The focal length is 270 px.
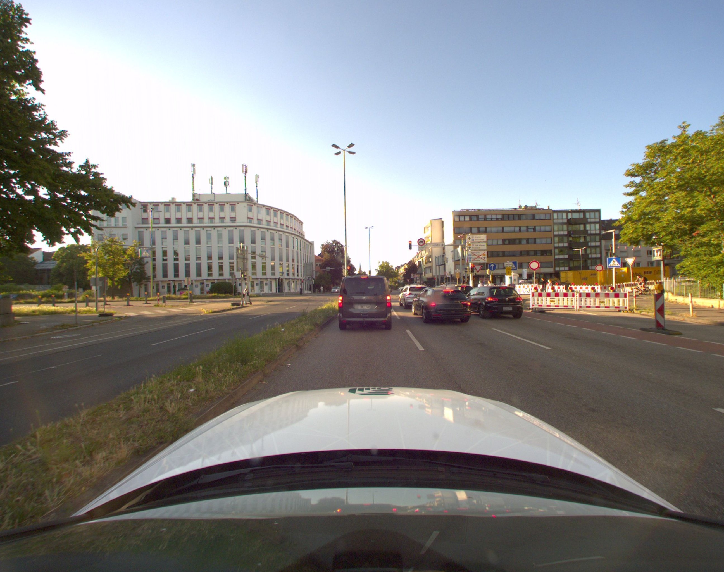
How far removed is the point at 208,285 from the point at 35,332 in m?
54.3

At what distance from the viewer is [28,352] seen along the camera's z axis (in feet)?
25.6

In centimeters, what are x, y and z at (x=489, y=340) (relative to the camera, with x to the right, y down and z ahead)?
(331, 150, 734)

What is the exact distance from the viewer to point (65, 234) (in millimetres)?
12978

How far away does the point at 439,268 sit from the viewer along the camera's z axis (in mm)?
56476

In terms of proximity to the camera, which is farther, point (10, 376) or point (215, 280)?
point (215, 280)

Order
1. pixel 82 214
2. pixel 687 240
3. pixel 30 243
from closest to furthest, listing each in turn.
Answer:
pixel 30 243
pixel 82 214
pixel 687 240

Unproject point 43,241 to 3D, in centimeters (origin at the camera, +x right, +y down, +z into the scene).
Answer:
(-1549, -201, 1295)

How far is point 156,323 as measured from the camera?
1435 cm

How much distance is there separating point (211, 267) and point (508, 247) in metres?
71.4

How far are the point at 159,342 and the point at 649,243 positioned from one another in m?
29.4

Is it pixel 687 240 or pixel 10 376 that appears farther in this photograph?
pixel 687 240

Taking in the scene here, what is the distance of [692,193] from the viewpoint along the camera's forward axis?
624 inches

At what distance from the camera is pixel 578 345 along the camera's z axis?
6.56m

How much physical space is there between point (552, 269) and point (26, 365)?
252ft

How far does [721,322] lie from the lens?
9.64 m

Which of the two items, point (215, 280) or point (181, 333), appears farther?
point (215, 280)

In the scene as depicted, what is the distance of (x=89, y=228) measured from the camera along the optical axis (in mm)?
14694

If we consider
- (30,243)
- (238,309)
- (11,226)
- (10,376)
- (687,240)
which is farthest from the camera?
(238,309)

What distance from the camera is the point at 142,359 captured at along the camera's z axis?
6160 mm

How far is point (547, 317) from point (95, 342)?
56.3 feet

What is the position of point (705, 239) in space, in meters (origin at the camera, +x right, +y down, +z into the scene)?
(17.61, -2.29, 14.10)

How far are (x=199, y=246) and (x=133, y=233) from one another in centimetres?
1391
